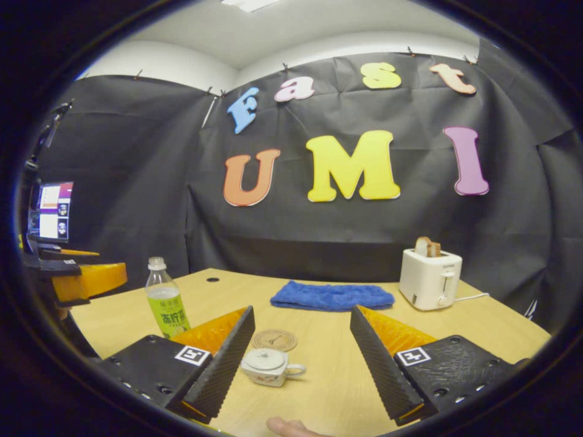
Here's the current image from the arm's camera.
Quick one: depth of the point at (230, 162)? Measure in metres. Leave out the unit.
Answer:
0.955
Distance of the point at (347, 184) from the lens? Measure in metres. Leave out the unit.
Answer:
0.699
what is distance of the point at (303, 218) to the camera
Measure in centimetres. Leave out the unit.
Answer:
75.1
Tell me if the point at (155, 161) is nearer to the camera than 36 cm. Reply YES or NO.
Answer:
NO
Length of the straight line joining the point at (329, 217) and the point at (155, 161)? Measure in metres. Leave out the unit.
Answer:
0.988
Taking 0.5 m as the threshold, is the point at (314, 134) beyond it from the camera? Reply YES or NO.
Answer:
YES
